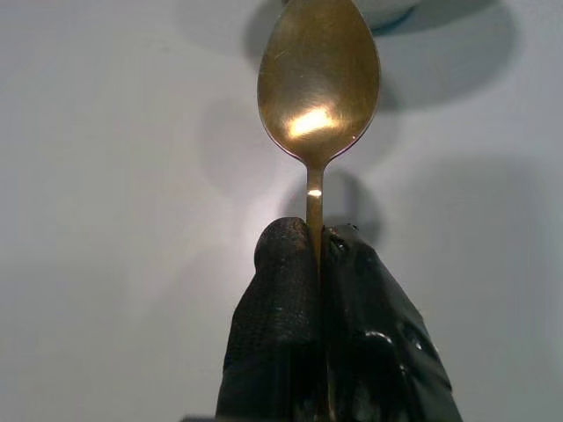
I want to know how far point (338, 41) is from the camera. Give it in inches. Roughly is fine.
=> 4in.
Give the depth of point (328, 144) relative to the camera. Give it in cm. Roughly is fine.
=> 11cm.
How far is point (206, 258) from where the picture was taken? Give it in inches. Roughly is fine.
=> 6in.
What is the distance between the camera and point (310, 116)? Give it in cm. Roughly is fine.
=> 11cm.
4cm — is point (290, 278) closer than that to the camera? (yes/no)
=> No.
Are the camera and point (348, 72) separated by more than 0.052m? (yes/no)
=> Yes.
